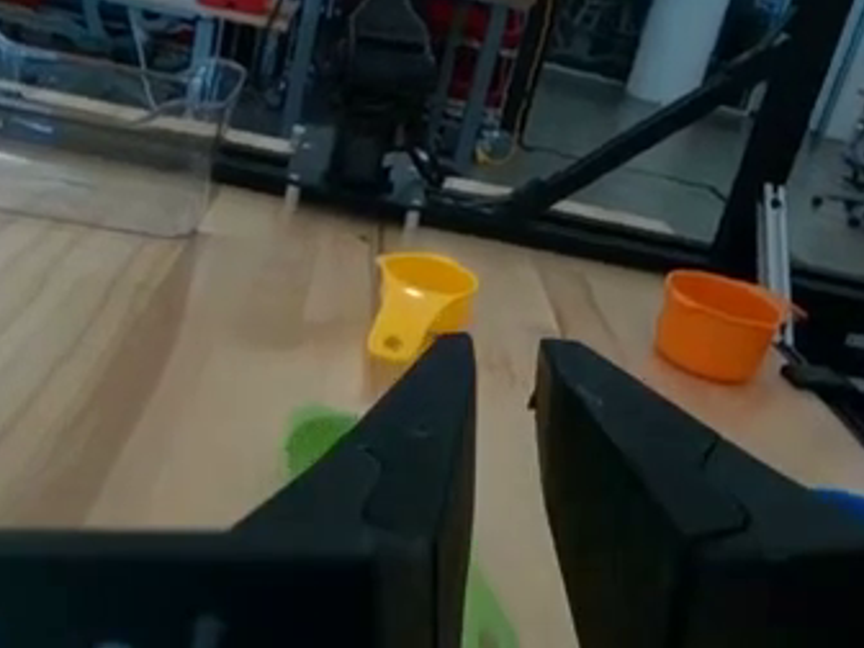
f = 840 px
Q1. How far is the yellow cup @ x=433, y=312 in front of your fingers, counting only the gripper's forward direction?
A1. 378 mm

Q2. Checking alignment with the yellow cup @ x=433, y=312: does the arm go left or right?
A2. Left

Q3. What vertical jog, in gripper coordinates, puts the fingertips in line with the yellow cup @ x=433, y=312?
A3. Down: 168 mm

